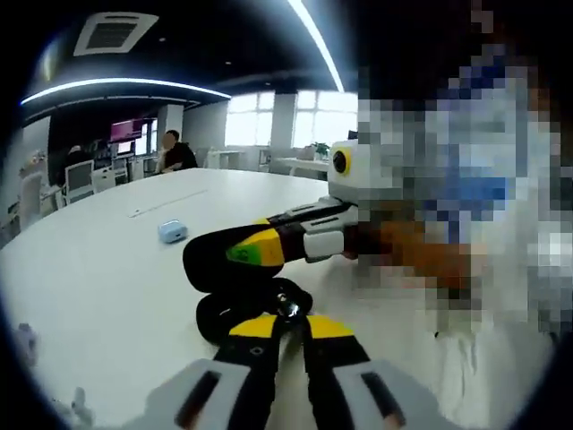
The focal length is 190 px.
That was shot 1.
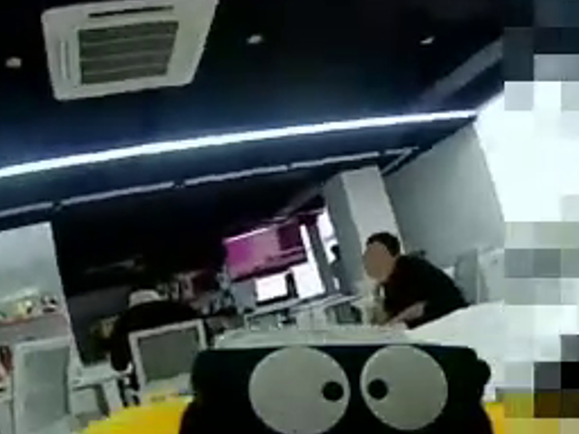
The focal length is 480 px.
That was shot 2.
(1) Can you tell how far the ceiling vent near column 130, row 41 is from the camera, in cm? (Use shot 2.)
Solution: 237.4cm, roughly.
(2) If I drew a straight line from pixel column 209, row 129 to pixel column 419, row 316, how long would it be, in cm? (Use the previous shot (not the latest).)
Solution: It's about 599.1cm.
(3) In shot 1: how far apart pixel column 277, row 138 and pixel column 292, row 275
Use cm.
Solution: Around 480.6cm.
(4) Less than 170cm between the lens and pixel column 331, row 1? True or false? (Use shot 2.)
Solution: False
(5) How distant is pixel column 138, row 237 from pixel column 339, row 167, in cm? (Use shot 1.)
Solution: Close to 34.1cm.
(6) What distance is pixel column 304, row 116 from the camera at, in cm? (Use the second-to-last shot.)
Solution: It's 406.3cm away.
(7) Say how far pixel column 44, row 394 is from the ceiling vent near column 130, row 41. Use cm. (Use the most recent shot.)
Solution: The distance is about 182.5cm.
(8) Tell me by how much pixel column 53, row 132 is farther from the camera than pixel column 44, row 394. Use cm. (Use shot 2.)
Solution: Around 184.0cm deeper.
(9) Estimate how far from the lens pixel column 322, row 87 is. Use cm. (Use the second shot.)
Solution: Close to 391.0cm.
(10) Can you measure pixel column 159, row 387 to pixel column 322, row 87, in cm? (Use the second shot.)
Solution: Around 269.1cm, point to point.
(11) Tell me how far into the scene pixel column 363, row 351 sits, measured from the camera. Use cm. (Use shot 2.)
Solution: The depth is 10.1cm.
